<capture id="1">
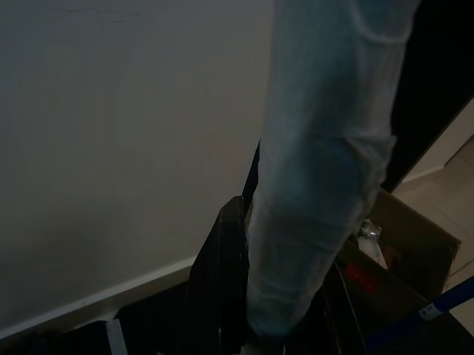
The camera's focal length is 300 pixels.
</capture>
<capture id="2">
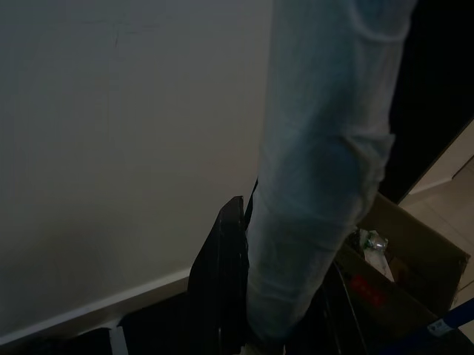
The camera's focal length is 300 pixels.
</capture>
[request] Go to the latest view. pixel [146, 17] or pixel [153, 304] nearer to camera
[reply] Pixel [146, 17]
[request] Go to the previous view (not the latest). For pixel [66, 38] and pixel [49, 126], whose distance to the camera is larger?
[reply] Pixel [49, 126]
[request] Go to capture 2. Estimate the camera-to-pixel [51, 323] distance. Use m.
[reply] Approximately 0.569 m
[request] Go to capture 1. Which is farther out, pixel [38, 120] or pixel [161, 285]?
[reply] Pixel [161, 285]
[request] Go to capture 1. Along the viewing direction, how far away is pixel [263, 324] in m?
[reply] Approximately 0.065 m
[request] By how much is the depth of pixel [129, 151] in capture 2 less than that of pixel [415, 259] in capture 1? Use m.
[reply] 0.547 m
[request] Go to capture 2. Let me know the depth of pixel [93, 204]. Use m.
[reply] Approximately 0.429 m
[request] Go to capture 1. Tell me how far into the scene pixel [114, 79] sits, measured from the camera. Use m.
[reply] Approximately 0.325 m
